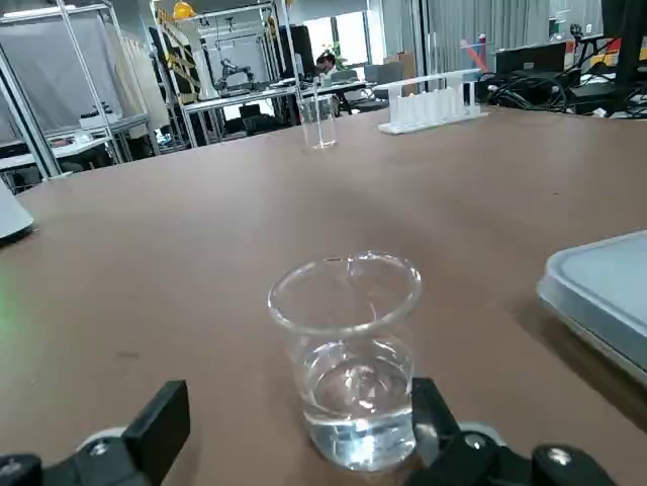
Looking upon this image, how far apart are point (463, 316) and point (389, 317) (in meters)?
0.044

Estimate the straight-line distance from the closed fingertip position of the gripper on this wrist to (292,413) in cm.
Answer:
4.3

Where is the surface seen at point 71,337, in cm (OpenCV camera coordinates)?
(-18.7, 6.9, 28.7)

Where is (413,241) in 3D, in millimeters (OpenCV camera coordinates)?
(78, -3, 341)

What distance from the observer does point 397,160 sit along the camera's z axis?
62.0 cm

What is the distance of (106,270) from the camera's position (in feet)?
1.300

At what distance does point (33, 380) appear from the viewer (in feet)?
0.811

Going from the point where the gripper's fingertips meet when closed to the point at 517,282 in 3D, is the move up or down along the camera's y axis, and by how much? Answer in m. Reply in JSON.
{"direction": "up", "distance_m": 0.029}

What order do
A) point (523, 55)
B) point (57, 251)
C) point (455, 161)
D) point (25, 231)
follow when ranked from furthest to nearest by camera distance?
point (523, 55)
point (25, 231)
point (455, 161)
point (57, 251)

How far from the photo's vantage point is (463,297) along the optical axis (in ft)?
0.827

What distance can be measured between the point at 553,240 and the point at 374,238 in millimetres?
144

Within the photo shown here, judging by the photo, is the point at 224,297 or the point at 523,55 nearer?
the point at 224,297

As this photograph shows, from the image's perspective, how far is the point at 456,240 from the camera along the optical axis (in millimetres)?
329

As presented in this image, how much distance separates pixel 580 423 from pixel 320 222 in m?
0.303

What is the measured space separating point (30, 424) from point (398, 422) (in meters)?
0.197

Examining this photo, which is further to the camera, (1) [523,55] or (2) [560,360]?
(1) [523,55]

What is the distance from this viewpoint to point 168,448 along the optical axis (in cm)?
12.1

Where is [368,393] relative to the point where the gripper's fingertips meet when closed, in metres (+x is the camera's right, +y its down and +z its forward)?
(0.029, 0.015, 0.027)

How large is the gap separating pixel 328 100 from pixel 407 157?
0.275 metres

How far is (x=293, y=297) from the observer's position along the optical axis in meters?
0.274

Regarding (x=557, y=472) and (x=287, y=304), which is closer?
(x=557, y=472)

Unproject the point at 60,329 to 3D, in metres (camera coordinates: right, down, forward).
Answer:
(-0.205, 0.066, 0.301)

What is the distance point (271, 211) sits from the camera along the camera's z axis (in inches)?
19.15

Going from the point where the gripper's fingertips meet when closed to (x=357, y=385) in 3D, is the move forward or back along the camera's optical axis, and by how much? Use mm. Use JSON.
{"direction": "forward", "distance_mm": 32}

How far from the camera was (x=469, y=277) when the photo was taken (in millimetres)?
273

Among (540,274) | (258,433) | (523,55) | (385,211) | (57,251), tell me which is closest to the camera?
(258,433)

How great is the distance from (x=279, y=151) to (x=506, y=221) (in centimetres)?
61.7
